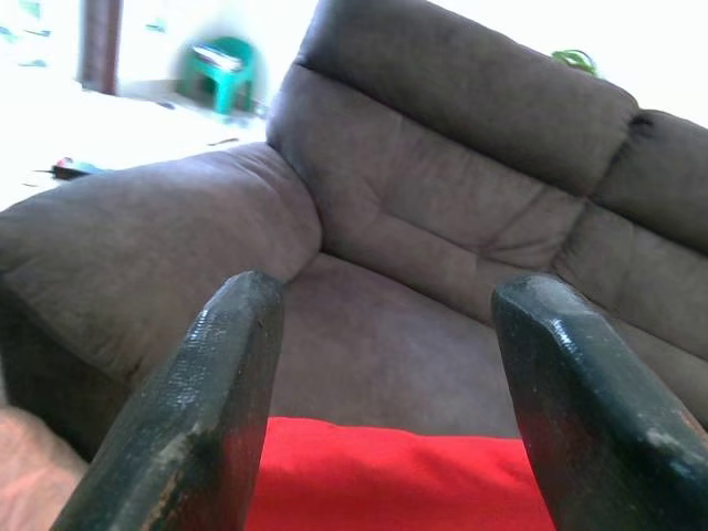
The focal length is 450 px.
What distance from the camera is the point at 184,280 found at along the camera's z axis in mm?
521

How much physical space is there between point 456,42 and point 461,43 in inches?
0.42

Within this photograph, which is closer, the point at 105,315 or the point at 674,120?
the point at 105,315

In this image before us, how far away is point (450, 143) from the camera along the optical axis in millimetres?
891

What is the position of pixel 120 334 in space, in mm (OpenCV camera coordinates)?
(-244, 73, 456)

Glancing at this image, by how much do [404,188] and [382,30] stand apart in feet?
1.003

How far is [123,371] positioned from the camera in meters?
0.468

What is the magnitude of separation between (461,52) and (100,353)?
0.780 m

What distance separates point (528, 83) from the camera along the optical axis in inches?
33.12

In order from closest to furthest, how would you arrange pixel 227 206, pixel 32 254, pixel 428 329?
pixel 32 254 → pixel 227 206 → pixel 428 329

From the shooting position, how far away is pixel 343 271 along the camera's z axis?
0.863m

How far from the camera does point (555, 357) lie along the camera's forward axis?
69mm

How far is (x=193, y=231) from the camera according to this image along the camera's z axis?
1.865 feet

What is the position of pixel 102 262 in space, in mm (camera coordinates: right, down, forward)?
(-264, -1, 461)

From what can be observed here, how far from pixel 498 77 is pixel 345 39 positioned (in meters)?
0.306

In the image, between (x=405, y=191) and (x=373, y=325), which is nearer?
(x=373, y=325)

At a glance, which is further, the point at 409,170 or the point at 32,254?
the point at 409,170

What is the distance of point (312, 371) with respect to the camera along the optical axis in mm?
589

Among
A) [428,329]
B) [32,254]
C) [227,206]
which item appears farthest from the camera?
[428,329]

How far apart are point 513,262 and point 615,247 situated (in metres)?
0.196

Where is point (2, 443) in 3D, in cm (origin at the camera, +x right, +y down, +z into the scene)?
(-39.7, 20.1, 50.0)

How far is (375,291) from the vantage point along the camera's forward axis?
2.742 feet

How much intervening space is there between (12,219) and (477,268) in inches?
28.92
